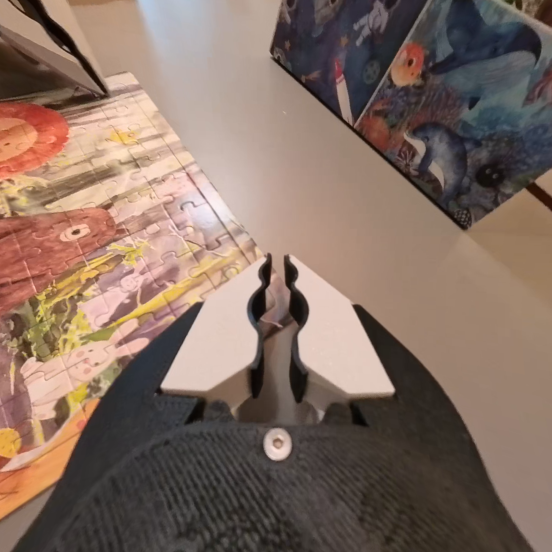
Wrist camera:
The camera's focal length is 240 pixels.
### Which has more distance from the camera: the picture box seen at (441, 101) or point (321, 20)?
Point (321, 20).

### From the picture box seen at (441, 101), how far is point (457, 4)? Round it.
0.06 meters.

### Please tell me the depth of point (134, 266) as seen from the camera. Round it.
0.17 meters.

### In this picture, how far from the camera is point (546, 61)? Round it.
0.15 meters.

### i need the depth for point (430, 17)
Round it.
0.18 meters.

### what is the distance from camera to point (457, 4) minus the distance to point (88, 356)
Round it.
0.03 meters.

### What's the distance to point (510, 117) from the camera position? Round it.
0.17 meters.

